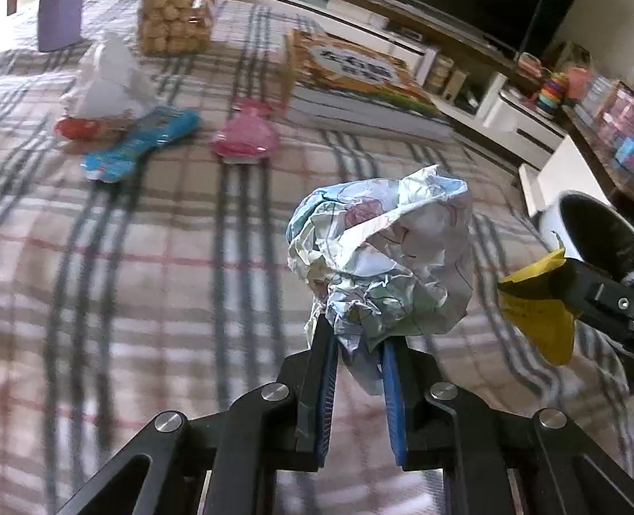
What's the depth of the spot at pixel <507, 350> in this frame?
18.7 centimetres
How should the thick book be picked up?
Grip it firmly across its spine and keep it level, since it looks thick and heavy.
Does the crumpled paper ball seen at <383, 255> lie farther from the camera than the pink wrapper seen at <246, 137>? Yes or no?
no
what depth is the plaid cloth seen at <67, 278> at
14.5 centimetres
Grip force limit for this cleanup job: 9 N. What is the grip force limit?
The grip force limit is 9 N.
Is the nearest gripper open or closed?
Partly open, around crumpled paper
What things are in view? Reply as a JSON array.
["crumpled paper", "thick book", "blue wrapper", "pink wrapper", "yellow wrapper", "white crumpled tissue", "clear container of round tan items", "plaid cloth", "bin", "gripper"]
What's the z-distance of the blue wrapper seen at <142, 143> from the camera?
20.6 centimetres
